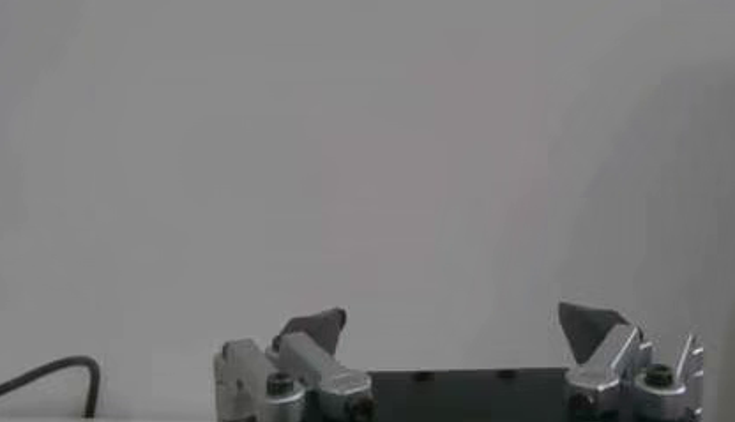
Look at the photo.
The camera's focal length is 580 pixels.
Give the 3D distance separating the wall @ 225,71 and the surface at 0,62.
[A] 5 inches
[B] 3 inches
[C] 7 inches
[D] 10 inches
[C] 7 inches
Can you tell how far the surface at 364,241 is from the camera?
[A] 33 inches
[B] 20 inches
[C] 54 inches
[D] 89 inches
[B] 20 inches
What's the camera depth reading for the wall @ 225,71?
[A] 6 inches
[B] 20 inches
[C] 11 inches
[B] 20 inches
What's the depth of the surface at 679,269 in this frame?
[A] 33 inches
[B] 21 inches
[B] 21 inches
